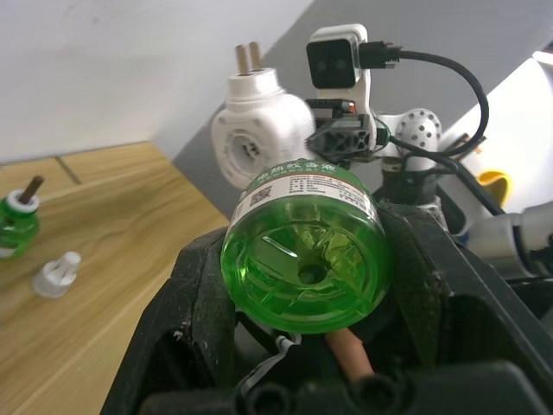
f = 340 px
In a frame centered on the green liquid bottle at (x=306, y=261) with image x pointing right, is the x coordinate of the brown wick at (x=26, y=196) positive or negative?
Negative

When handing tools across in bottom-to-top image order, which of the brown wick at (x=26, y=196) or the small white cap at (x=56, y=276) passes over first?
The small white cap

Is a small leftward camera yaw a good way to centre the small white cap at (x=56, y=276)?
Yes

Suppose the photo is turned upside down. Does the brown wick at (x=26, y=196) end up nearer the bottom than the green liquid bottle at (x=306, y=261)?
Yes

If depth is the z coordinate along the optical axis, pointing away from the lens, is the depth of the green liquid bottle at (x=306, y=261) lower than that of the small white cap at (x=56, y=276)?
Yes

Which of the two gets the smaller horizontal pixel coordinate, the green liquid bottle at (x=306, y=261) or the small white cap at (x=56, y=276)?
The small white cap

